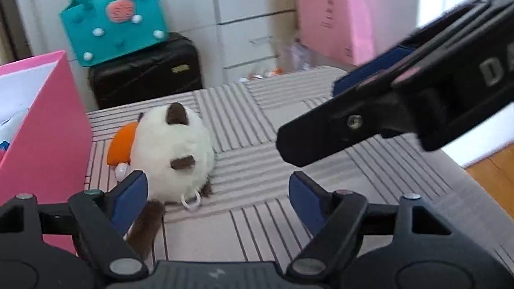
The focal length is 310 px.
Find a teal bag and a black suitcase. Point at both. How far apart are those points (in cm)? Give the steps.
Teal bag: at (110, 23), depth ≈ 86.4 cm
Black suitcase: at (161, 69), depth ≈ 93.7 cm
Offset across the image ≈ 19.9 cm
Depth offset = 93.7 − 86.4 = 7.3 cm
Straight-line distance = √(offset across the image² + depth offset²) = √(19.9² + 7.3²) = 21.2 cm
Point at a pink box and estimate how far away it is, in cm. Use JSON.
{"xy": [45, 162], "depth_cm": 20.6}
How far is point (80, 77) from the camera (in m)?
1.08
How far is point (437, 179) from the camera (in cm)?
23.3
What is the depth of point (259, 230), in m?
0.23
